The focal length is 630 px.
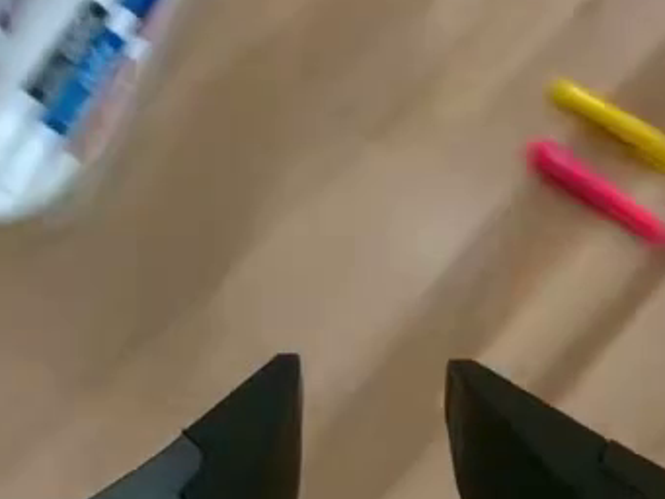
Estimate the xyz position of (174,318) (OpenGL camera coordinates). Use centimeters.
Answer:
(-6.8, -3.0, -26.9)

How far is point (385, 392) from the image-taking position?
0.28 metres

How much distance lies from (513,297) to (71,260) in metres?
0.20

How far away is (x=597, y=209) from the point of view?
31.7 cm

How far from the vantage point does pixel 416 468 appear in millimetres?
279

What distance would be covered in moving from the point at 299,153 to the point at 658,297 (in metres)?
0.19

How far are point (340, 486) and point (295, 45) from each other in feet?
0.66

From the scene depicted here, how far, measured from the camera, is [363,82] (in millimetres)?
302

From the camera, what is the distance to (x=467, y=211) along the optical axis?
303mm

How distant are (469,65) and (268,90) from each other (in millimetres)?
100

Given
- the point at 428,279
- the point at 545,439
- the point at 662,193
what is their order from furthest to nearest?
the point at 662,193 > the point at 428,279 > the point at 545,439

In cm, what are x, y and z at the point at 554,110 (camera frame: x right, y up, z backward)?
(11.1, 7.0, -32.0)

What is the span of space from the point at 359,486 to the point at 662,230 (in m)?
0.20

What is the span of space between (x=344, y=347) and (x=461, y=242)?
0.07 m

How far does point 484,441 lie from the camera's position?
8.7cm

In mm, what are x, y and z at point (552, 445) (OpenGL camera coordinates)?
(26, -23, -73)

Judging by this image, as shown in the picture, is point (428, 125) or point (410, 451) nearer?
point (410, 451)

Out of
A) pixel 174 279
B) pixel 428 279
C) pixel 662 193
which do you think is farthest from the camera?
pixel 662 193

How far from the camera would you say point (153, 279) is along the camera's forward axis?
26.9cm

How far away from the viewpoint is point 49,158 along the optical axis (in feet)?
0.86

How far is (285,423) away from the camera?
0.08m

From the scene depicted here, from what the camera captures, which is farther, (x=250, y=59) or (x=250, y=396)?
(x=250, y=59)

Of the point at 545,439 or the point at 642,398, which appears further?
the point at 642,398
